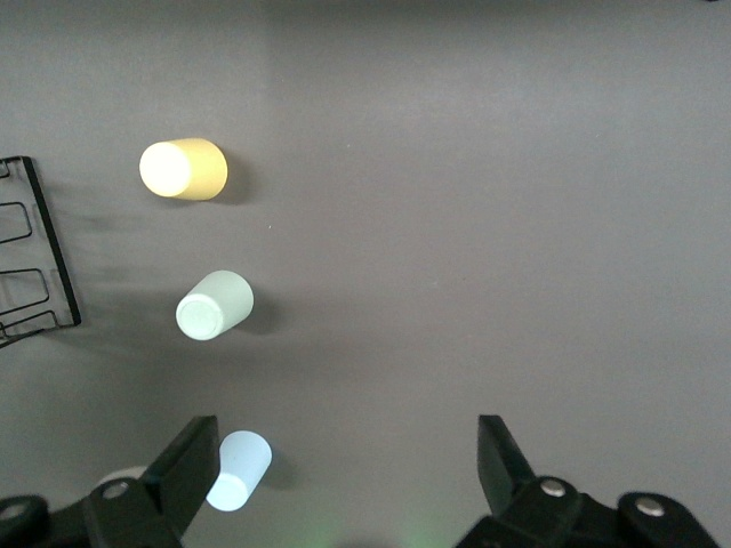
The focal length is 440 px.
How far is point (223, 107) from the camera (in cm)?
53.0
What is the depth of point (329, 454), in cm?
63.9
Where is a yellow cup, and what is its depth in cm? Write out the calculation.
Location: (184, 168)
Opposite edges: (139, 168), (226, 168)
Apparent size = 226 − 139 = 87 px
Real size ≈ 10.1 cm
Depth = focal length × real size / apparent size = 440 × 10.1 / 87 = 51.1 cm
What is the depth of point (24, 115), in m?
0.54
